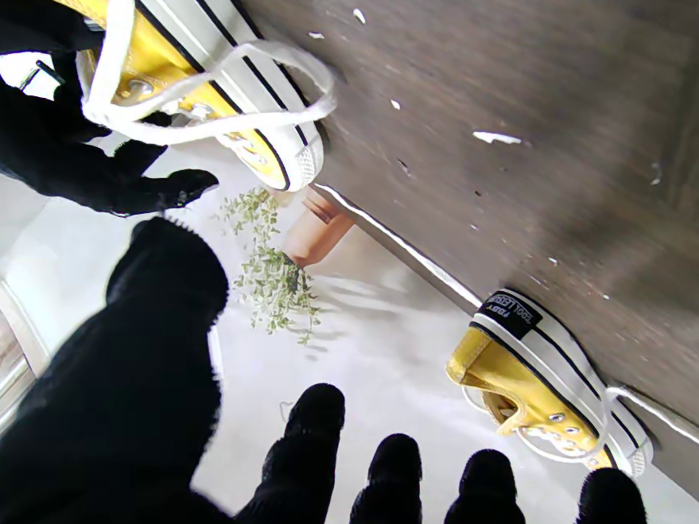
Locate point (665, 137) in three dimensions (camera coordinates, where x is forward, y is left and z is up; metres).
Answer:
(0.074, -0.056, 0.022)

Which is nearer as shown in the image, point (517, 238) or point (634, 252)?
point (634, 252)

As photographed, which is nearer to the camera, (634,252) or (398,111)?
(634,252)

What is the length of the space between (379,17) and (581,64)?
63 millimetres

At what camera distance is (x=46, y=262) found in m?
0.784

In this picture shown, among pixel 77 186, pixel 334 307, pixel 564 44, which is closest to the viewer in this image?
pixel 564 44

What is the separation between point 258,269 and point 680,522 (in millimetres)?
574

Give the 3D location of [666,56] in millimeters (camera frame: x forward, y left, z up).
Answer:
(62, -46, 30)

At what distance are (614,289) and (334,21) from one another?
133 millimetres

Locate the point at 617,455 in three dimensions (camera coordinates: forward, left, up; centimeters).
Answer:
(28.5, -18.8, -13.5)

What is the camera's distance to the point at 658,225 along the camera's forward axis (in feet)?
0.318

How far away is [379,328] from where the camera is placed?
1.789 ft

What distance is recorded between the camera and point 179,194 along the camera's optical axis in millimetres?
263

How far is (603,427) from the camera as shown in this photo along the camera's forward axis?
0.839ft

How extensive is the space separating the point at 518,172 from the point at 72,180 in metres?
0.218

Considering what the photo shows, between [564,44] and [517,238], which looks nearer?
[564,44]

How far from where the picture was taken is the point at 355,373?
0.542m

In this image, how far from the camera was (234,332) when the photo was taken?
64.0 cm

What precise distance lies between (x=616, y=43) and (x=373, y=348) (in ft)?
1.627

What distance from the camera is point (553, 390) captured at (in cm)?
23.4

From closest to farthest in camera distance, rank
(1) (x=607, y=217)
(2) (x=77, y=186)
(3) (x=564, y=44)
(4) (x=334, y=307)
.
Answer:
(3) (x=564, y=44), (1) (x=607, y=217), (2) (x=77, y=186), (4) (x=334, y=307)

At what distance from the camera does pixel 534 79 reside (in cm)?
9.1

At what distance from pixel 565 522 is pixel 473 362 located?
30.1 centimetres
